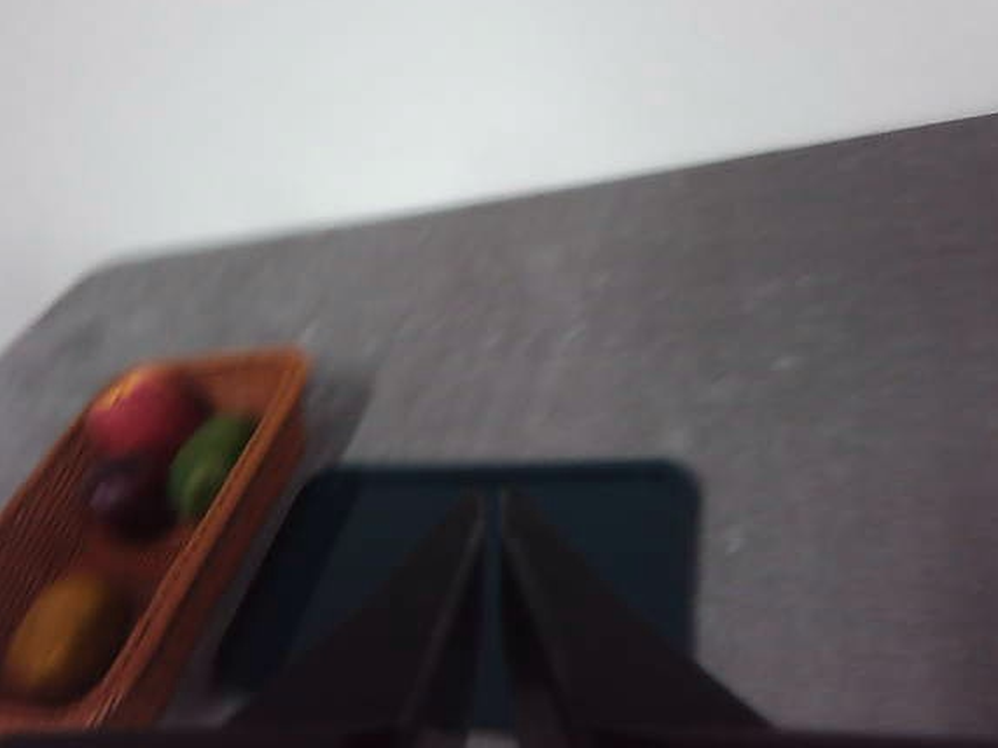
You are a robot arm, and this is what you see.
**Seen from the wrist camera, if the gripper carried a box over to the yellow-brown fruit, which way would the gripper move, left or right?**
Left

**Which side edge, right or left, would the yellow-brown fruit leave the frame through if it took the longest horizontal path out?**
Right

